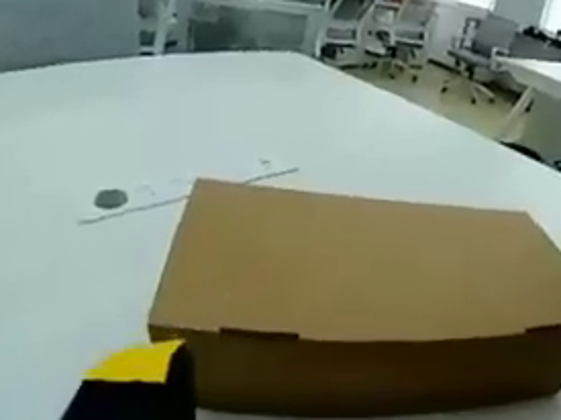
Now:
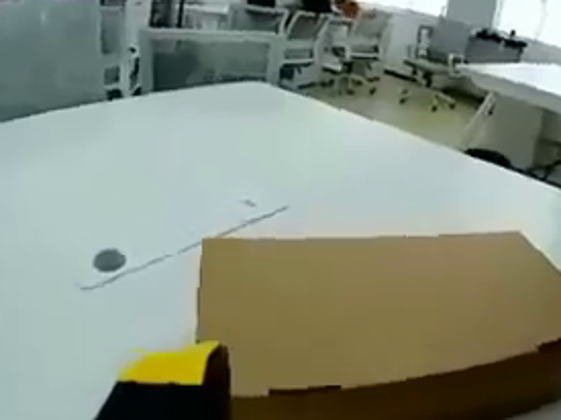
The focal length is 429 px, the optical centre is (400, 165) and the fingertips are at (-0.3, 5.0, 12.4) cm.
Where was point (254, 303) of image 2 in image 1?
[236, 247]
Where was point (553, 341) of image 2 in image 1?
[544, 327]
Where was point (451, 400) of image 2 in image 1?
[445, 378]
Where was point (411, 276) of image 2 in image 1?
[402, 238]
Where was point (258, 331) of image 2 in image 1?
[236, 275]
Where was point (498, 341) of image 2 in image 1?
[488, 319]
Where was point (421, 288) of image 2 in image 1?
[410, 251]
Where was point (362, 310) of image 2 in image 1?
[344, 266]
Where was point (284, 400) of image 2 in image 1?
[254, 346]
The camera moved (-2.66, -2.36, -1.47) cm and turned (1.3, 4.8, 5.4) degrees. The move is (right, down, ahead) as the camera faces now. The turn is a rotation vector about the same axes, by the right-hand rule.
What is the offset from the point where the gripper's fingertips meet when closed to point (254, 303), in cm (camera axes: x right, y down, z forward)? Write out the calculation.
Match in image 1: (236, 247)
Lens distortion: noticeable, but triangulation still works here
Without the rotation = (236, 247) rotated by (-1.3, -4.8, -5.4) degrees = (202, 278)
Parallax in x = 202 − 254 = -52 px
Pixels from centre = 202 − 400 = -198 px
Depth = (focal length × move right − pixels from centre × move ahead) ÷ parallax = (429 × (-2.66) − (-198) × (-1.47)) ÷ (-52) = (-1141.14 − 291.06) ÷ (-52) = -1432.2 ÷ (-52) = 27.5 cm
Right of the camera ≈ -10.2 cm
Down from the camera ≈ 9.6 cm
From the fingertips = (right, down, depth) − fingertips = (-10.2, 9.6, 27.5) − (-0.3, 5.0, 12.4) = (-9.9, 4.6, 15.1) cm
Between the fingers? no
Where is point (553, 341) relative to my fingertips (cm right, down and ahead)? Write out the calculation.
Match in image 1: (544, 327)
Lens distortion: too large to triangulate
Depth ≈ 27.9 cm
Right of the camera ≈ 11.1 cm
Down from the camera ≈ 12.8 cm
From the fingertips = (right, down, depth) − fingertips = (11.1, 12.8, 27.9) − (-0.3, 5.0, 12.4) = (11.4, 7.8, 15.5) cm
Between the fingers? no
